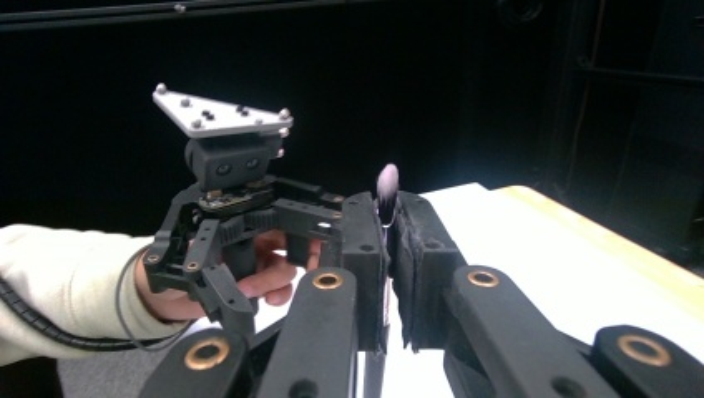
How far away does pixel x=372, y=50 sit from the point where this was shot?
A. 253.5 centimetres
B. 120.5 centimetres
B
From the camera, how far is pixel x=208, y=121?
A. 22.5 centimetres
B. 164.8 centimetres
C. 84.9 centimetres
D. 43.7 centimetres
A
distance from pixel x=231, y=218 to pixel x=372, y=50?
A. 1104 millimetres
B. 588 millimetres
A
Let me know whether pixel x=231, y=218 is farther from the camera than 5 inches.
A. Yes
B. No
A
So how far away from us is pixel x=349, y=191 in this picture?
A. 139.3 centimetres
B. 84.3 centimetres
A
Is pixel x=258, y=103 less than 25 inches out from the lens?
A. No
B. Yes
A
